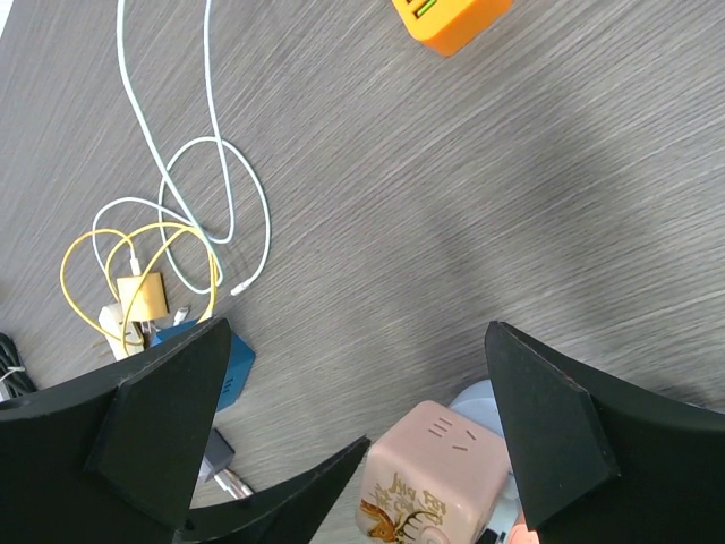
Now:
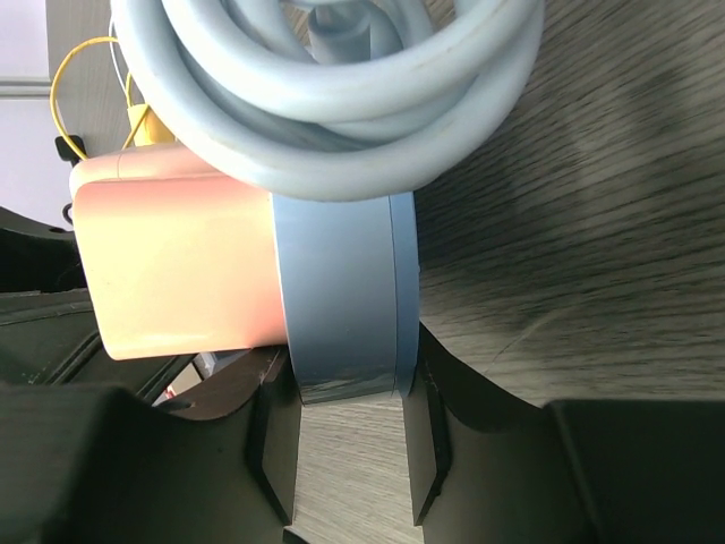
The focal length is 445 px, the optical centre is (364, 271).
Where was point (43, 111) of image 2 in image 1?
out of view
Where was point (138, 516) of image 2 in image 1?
on the gripper
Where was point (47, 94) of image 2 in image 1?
out of view
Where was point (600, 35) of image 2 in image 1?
[453, 279]
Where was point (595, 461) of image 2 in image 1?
on the gripper
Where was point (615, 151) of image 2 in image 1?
[465, 321]
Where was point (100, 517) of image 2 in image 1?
on the gripper
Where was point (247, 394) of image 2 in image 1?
on the gripper
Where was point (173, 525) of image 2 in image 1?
on the gripper
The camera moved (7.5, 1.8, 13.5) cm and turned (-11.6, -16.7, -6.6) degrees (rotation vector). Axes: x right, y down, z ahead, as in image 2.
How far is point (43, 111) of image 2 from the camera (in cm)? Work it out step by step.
Same point in image 1: out of view, so can't triangulate
Estimated depth ≈ 80.7 cm
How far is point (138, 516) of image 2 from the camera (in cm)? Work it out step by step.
Same point in image 1: it moves with the camera, so can't triangulate
Estimated depth ≈ 4.2 cm
